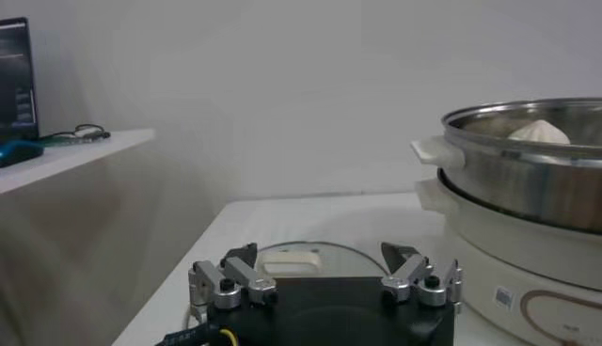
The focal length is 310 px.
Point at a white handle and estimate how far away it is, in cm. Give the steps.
Location: (437, 152)
Endpoints: (415, 152), (463, 152)
Size in the image = 463 − 415 = 48 px
Real size ≈ 5.2 cm
Distance from the camera = focal length × real size / size in the image = 310 × 5.2 / 48 = 33.6 cm
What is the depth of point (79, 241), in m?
0.90
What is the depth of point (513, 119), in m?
0.46
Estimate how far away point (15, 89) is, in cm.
67.2
